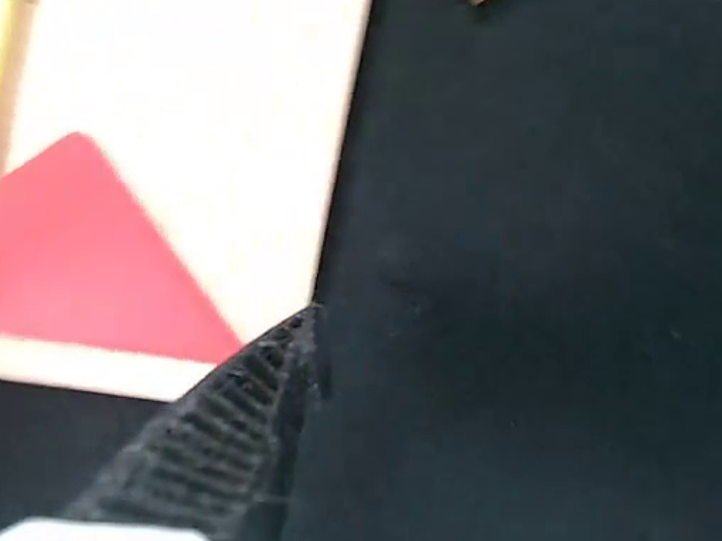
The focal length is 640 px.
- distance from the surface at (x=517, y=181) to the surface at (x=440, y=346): 4.9 cm.
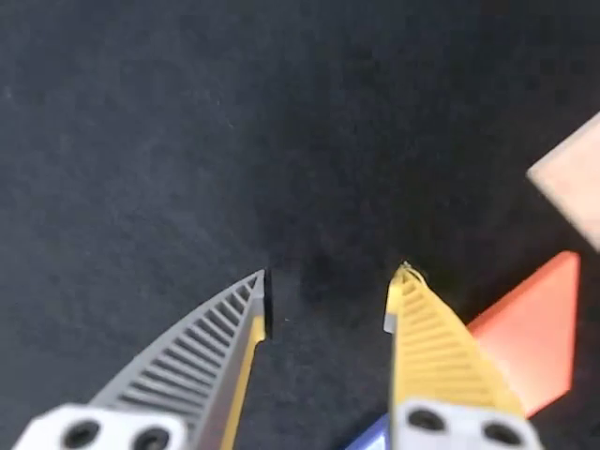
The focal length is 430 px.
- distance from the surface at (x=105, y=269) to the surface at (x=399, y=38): 11.1 cm.
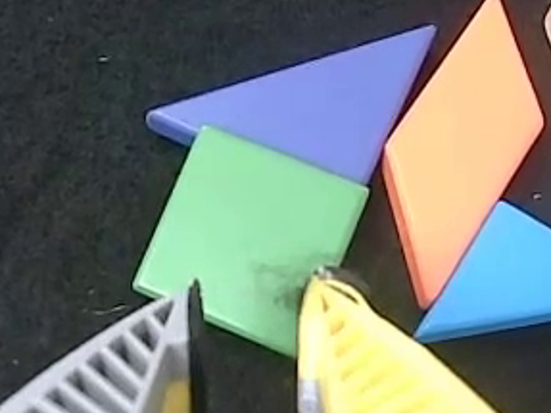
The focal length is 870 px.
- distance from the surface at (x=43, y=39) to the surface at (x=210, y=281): 7.0 cm.
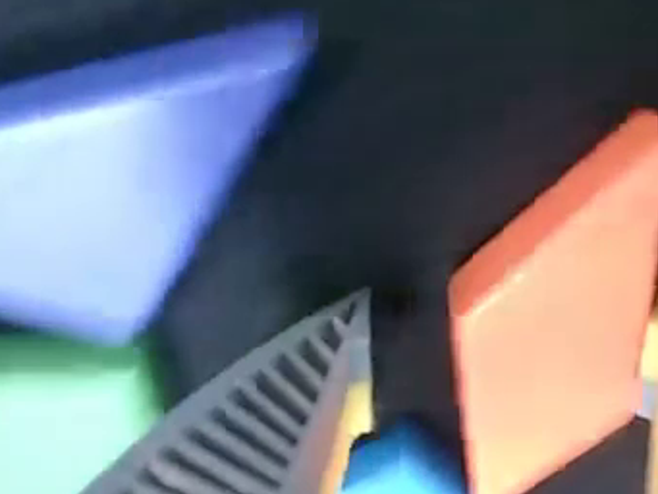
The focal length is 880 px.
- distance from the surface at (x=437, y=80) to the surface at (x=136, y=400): 5.9 cm.
